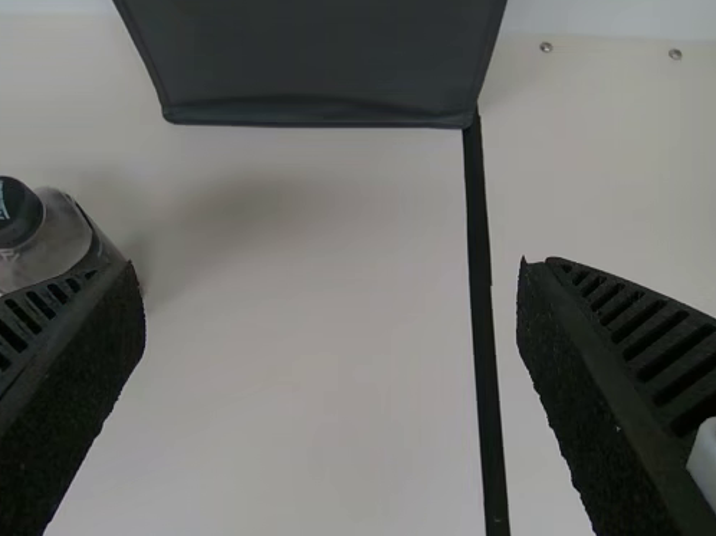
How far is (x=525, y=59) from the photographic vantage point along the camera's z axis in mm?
576

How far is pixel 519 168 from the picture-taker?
0.523 metres

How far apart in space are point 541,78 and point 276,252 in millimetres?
326

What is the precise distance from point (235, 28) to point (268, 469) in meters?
0.329

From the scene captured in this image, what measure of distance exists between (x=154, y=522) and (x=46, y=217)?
222mm

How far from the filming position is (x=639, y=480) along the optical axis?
0.067 m

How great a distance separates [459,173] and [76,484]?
397mm

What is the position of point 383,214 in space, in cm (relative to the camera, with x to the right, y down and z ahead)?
(2.3, -4.8, 50.1)

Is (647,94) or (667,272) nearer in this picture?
(667,272)

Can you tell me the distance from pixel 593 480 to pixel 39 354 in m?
0.083

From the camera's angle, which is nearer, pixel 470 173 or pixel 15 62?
pixel 470 173

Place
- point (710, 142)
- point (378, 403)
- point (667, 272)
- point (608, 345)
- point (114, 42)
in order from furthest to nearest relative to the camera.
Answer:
1. point (114, 42)
2. point (710, 142)
3. point (667, 272)
4. point (378, 403)
5. point (608, 345)

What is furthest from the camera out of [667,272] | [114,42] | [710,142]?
[114,42]

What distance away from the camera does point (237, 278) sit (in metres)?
0.475

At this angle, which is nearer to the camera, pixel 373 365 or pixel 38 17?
pixel 373 365

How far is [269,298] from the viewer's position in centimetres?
46.9

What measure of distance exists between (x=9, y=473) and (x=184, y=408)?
1.245 feet

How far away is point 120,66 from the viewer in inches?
22.14

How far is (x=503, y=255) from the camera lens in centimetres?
48.8

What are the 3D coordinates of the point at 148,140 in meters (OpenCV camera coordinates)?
(-0.196, -0.120, 0.528)

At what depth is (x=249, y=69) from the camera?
465 mm

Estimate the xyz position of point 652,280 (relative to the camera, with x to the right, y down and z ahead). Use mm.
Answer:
(254, 11, 481)

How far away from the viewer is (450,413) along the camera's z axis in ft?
1.430
